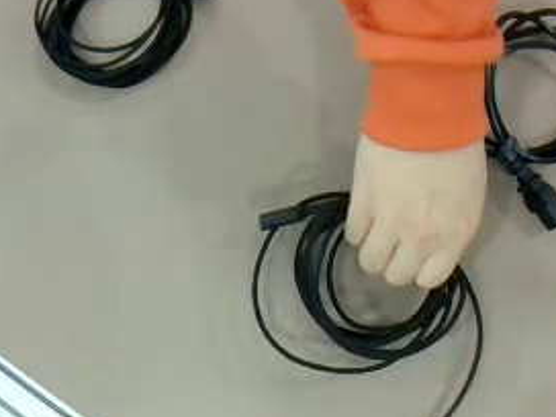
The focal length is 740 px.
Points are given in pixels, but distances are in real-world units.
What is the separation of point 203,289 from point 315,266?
0.088 metres

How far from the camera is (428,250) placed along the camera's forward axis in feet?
1.590

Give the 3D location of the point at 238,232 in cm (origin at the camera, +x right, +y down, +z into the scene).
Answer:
(-3.0, 1.8, 56.8)

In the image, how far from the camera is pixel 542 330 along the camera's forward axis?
0.537 metres

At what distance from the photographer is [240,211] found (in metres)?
0.570

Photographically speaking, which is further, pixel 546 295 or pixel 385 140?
pixel 546 295

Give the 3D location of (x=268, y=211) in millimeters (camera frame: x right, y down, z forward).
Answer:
(-7, 2, 569)

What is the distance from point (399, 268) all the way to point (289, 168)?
0.130 m

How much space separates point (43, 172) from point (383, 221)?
283 mm

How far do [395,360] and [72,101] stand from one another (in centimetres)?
33.3

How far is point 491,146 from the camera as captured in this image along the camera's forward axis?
1.811ft

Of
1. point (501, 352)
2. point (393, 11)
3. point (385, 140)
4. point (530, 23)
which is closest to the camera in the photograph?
point (393, 11)

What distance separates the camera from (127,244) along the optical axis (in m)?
0.572

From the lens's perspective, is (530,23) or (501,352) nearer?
(501,352)

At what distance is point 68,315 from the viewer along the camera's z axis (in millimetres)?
564

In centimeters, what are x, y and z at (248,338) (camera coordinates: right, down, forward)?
(-2.2, 9.7, 55.2)

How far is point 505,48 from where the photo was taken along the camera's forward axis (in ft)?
1.863

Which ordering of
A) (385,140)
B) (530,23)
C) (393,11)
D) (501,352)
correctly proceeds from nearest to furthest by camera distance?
1. (393,11)
2. (385,140)
3. (501,352)
4. (530,23)

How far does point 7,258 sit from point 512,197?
15.92 inches

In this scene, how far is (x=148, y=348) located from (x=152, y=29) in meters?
0.254

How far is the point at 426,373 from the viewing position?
0.538 metres

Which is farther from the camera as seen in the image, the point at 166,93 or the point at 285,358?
the point at 166,93

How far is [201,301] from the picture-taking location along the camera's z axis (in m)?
0.560
